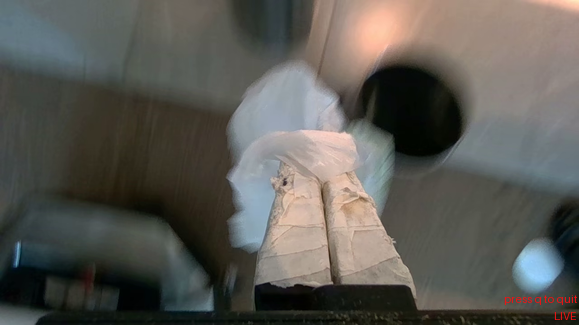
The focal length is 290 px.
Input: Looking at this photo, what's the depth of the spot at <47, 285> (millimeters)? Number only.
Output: 536
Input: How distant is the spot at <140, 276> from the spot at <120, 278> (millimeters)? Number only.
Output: 37
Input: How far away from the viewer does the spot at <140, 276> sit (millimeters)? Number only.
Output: 543
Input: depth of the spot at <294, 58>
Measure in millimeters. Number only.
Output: 831
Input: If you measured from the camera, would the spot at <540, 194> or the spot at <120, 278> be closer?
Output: spot at <120, 278>
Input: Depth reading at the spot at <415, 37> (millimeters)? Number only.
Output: 852
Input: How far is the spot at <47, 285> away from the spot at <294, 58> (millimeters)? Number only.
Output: 757
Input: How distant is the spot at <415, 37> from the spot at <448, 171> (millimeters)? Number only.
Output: 403
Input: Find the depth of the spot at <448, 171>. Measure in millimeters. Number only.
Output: 835
